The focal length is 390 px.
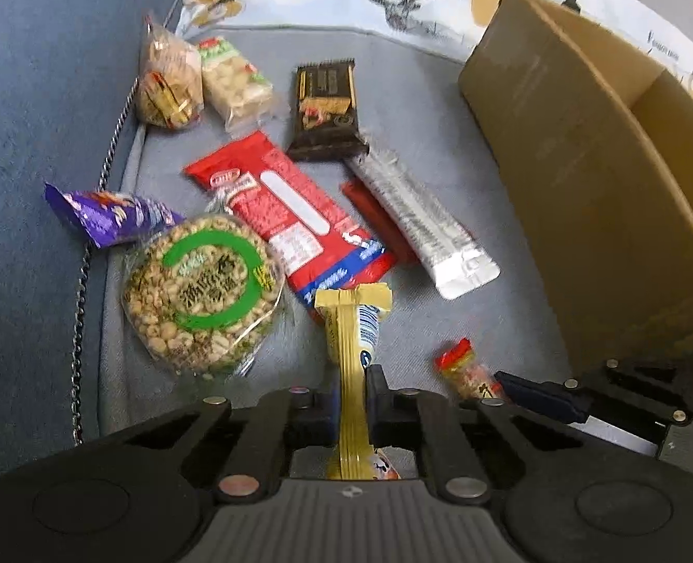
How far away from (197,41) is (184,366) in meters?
0.32

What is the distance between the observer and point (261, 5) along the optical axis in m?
0.34

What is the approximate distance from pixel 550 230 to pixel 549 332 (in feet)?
0.24

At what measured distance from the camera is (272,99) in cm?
26.0

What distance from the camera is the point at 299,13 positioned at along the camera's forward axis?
0.35m

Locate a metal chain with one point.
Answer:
(80, 297)

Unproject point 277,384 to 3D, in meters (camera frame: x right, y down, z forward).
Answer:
(-0.035, 0.052, 0.191)

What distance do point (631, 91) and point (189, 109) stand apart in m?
0.51

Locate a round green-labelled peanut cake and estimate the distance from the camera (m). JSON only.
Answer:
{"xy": [202, 286], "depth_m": 0.176}

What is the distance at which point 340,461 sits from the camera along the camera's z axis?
123mm

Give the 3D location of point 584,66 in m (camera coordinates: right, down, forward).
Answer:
(0.157, -0.143, 0.191)

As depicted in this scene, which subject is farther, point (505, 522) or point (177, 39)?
point (177, 39)

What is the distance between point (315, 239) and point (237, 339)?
0.252ft

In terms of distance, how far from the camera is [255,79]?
0.25 m

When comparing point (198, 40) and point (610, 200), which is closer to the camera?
point (610, 200)

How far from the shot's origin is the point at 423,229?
218 millimetres

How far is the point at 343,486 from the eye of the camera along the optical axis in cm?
6.1

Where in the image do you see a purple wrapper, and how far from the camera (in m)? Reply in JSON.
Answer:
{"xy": [106, 211], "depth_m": 0.131}

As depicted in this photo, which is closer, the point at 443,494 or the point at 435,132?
the point at 443,494

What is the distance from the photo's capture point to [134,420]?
16.6 centimetres

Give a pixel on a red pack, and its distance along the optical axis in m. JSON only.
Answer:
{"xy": [288, 214], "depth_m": 0.223}

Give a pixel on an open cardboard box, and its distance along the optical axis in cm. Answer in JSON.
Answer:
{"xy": [626, 183], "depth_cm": 17.7}

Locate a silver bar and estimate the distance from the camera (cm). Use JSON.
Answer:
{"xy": [418, 224], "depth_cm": 22.0}
